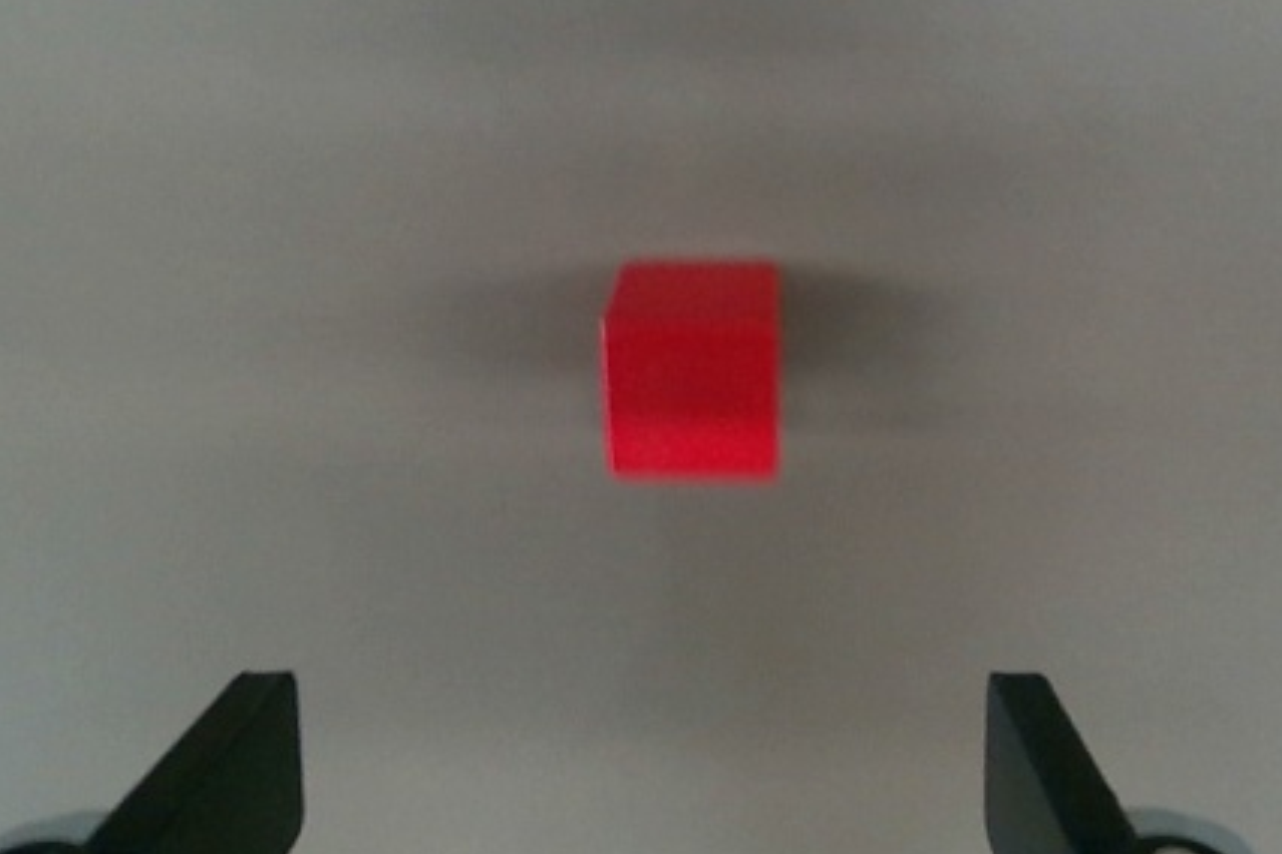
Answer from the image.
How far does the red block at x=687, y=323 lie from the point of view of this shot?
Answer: Close to 12.0 inches.
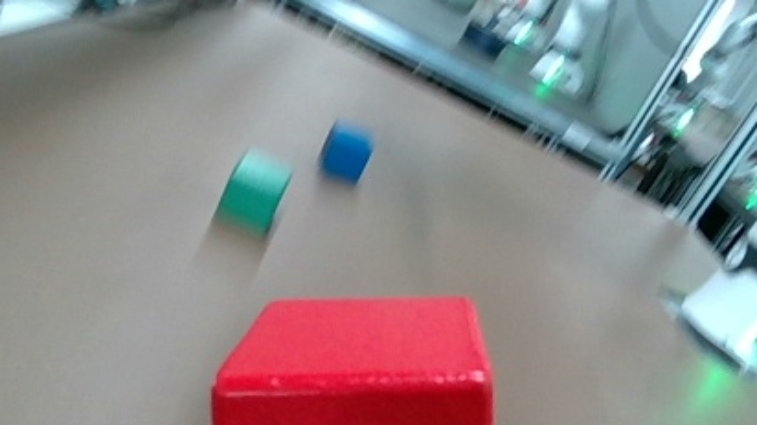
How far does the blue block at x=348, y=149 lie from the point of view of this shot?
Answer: Close to 34.9 inches.
